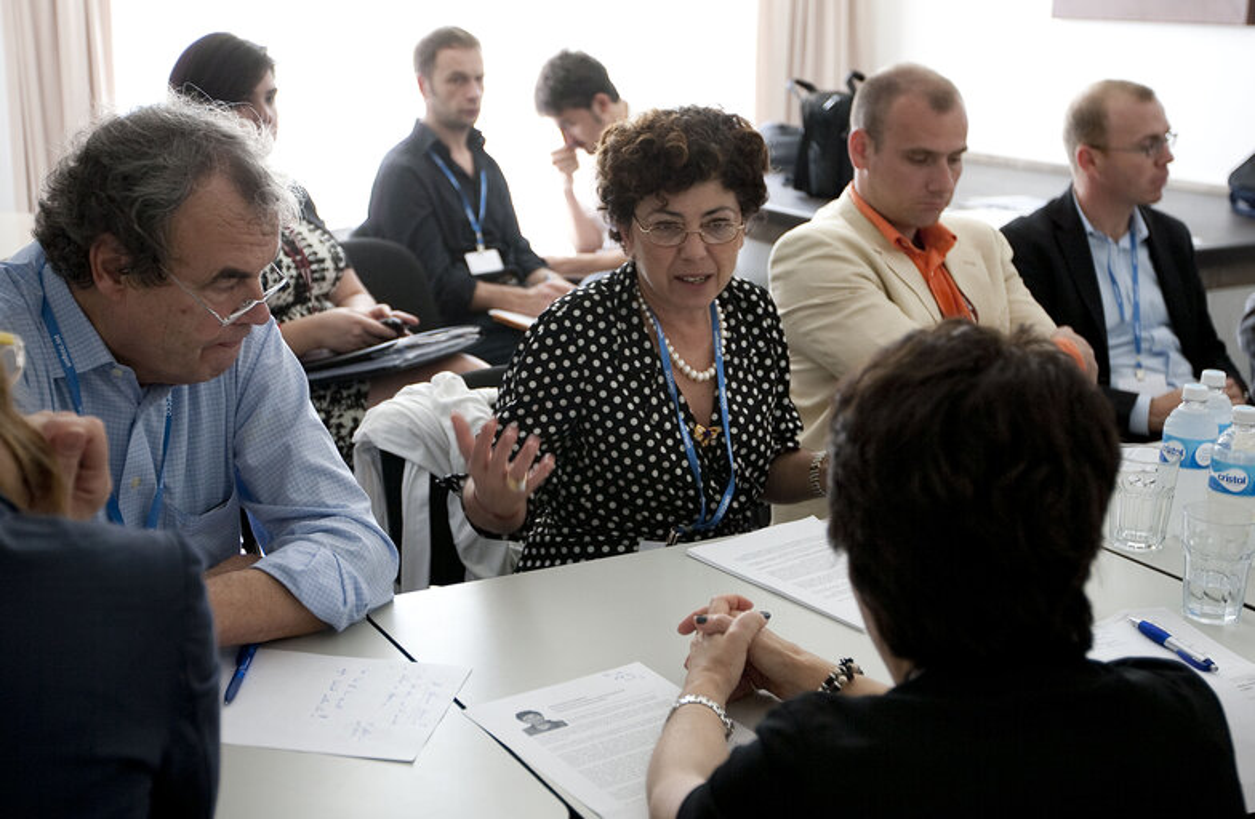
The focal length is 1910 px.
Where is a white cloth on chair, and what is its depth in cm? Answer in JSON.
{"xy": [425, 459], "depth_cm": 276.9}
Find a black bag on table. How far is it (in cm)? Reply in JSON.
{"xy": [825, 139], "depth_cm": 462.3}
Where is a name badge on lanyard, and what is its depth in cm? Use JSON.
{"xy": [481, 251], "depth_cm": 452.5}
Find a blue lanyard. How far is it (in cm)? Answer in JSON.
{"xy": [79, 408], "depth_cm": 236.5}
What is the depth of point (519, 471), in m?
2.496
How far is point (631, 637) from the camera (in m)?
2.339
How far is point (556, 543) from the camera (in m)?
2.731
